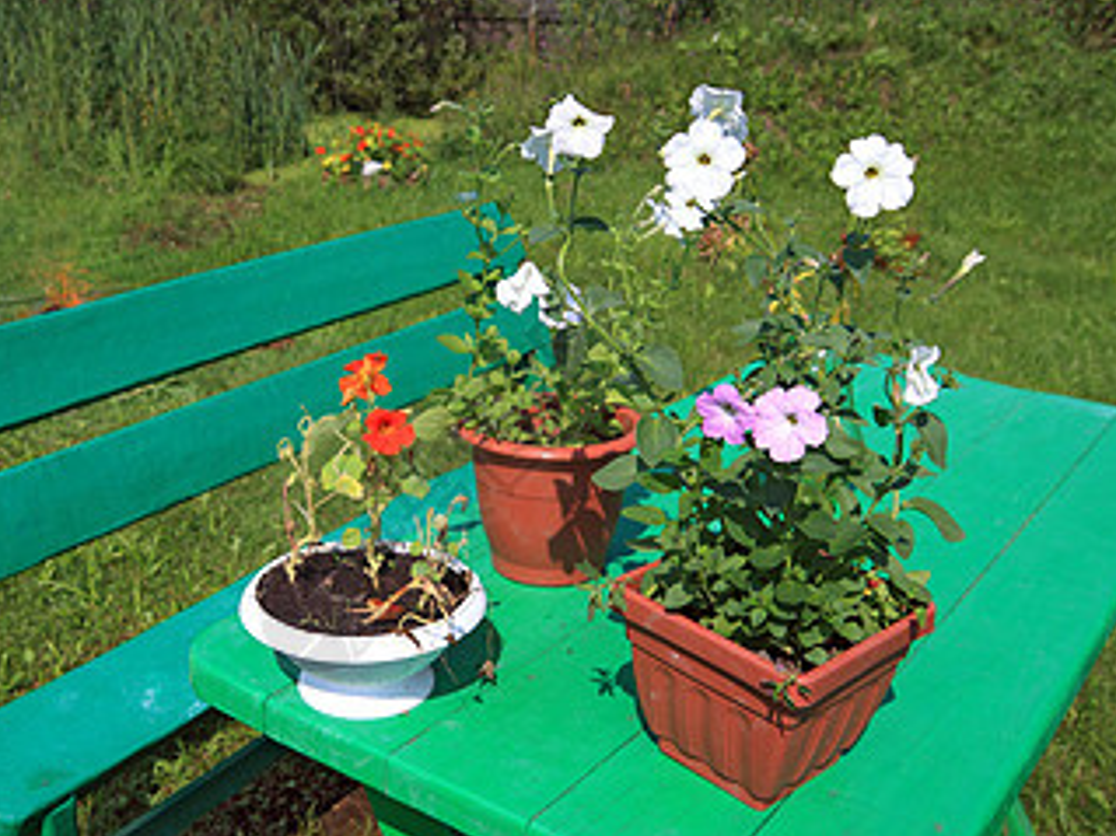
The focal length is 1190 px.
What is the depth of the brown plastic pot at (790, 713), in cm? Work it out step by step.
Opposite edges: (616, 610), (935, 610)
True size ≈ 31.0 cm
Size in the image = 935 − 616 = 319 px
Depth = focal length × true size / size in the image = 1190 × 31.0 / 319 = 115.6 cm
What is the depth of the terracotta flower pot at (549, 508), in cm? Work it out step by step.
Opposite edges: (637, 413), (501, 575)
True size ≈ 27.3 cm
Size in the image = √((637 − 501)² + (575 − 413)²) = 212 px
Depth = focal length × true size / size in the image = 1190 × 27.3 / 212 = 153.2 cm
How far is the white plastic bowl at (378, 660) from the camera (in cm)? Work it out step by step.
Opposite edges: (237, 613), (486, 618)
True size ≈ 26.7 cm
Size in the image = √((486 − 237)² + (618 − 613)²) = 249 px
Depth = focal length × true size / size in the image = 1190 × 26.7 / 249 = 127.6 cm
